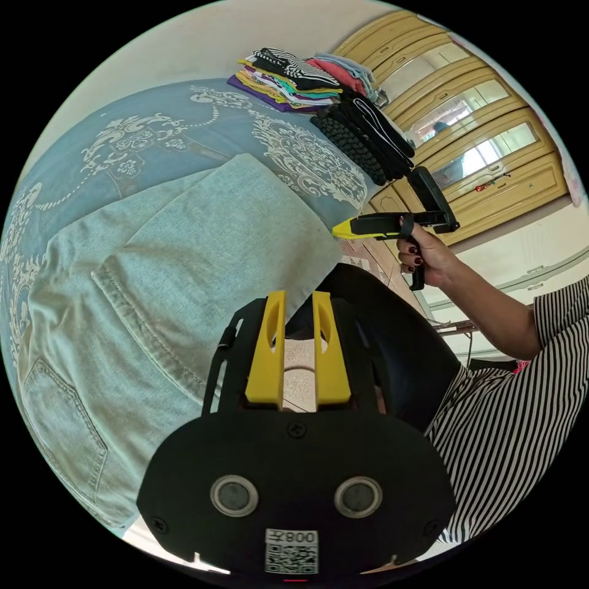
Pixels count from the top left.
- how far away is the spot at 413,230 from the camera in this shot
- 18.9 cm
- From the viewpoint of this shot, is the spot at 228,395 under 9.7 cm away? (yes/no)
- yes
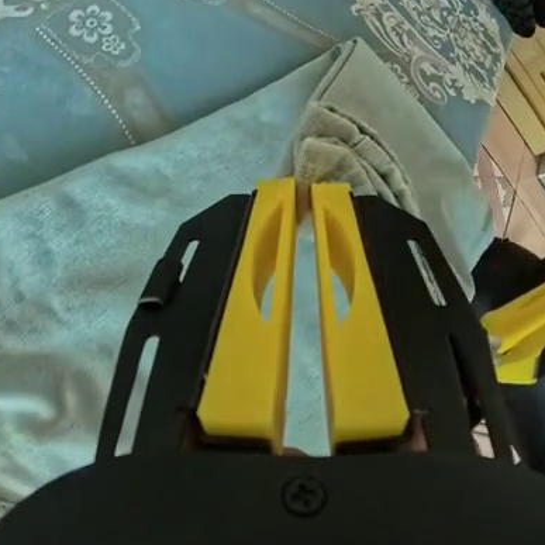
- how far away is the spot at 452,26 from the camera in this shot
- 43.1 cm
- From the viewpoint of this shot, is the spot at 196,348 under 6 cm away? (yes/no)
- no
